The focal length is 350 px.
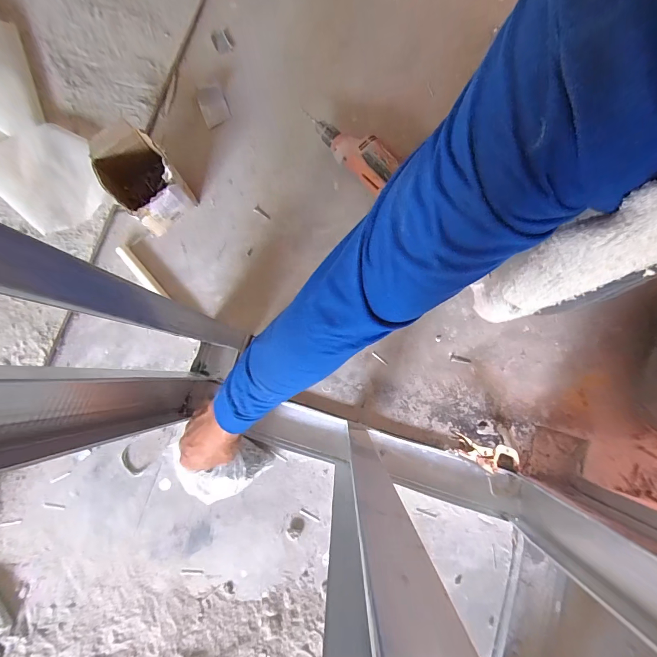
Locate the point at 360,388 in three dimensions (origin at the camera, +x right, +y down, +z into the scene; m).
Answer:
(0.057, 0.105, 0.617)

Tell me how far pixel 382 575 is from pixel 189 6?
97.0 centimetres

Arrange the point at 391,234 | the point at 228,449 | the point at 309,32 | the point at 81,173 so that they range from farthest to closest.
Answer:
the point at 309,32
the point at 81,173
the point at 228,449
the point at 391,234

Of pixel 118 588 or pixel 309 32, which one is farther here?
pixel 309 32

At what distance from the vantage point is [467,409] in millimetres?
606

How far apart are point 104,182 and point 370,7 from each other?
28.07 inches

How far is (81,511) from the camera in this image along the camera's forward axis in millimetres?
593

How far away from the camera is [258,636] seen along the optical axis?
1.841 feet

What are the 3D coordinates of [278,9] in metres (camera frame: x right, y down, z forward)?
(-0.107, -0.691, 0.742)

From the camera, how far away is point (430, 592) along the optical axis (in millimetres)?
131

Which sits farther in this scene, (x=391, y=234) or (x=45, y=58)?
(x=45, y=58)

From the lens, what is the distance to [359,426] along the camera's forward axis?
23.72 inches

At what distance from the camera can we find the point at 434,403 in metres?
0.609

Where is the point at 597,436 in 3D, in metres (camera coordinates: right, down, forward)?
(0.456, 0.182, 0.585)

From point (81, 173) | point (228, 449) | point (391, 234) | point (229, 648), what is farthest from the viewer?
point (81, 173)

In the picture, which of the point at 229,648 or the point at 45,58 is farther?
the point at 45,58

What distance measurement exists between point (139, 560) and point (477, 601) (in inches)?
21.57

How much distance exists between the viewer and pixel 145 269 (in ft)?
2.134

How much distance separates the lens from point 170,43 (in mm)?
697

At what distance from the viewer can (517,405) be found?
604 millimetres

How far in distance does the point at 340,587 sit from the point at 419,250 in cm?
22.7

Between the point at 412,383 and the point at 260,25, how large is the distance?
813mm

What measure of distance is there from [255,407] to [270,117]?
0.593m
